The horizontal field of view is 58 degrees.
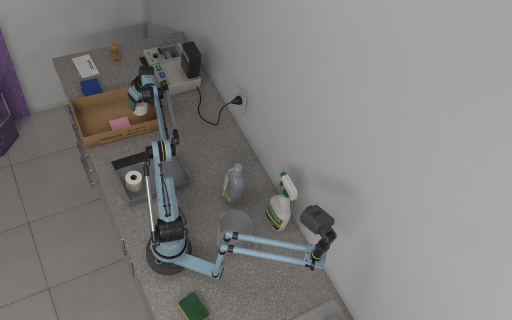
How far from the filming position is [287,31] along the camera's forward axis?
4.781 feet

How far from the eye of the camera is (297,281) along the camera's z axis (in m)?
1.69

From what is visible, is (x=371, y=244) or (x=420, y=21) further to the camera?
(x=371, y=244)

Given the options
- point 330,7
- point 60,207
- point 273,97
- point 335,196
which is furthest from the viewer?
point 60,207

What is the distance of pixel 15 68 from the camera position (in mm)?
2622

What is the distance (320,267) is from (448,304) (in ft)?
1.12

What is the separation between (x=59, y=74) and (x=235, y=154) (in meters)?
0.84

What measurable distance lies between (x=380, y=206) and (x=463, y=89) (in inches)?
18.24

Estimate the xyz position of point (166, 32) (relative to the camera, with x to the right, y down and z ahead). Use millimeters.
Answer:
(-488, -695, 2539)

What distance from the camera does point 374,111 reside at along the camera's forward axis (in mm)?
1207

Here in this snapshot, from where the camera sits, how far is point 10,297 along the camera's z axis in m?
2.34

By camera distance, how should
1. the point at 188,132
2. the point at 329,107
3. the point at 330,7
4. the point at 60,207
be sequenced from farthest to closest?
the point at 60,207 → the point at 188,132 → the point at 329,107 → the point at 330,7

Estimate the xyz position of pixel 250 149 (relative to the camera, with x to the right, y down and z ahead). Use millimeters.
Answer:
(-23, -44, 1974)

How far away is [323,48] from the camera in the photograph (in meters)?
1.32

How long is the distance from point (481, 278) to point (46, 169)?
2.45m

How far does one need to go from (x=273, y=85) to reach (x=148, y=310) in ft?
3.92

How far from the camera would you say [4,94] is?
2.71 m

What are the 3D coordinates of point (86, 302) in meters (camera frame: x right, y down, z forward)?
(-0.868, 0.730, 2.388)

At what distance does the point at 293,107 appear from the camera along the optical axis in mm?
1570

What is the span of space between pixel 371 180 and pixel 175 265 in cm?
72.8

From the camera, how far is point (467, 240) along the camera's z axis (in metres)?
1.06

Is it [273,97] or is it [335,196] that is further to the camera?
[273,97]

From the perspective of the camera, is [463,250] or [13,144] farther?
[13,144]
